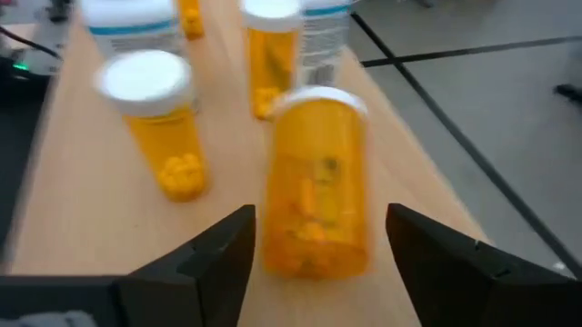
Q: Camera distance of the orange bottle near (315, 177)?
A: 4.1 inches.
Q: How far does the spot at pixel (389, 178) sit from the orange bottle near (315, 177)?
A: Roughly 2.5 inches.
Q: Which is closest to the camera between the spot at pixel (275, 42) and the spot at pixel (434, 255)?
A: The spot at pixel (434, 255), by the look of it.
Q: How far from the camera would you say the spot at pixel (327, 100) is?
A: Roughly 4.6 inches from the viewpoint.
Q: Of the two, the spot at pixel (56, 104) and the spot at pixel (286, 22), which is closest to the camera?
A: The spot at pixel (286, 22) is nearer the lens.
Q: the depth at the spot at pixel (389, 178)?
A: I'd say 5.9 inches.
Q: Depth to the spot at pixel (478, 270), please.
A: Somewhere near 2.4 inches.
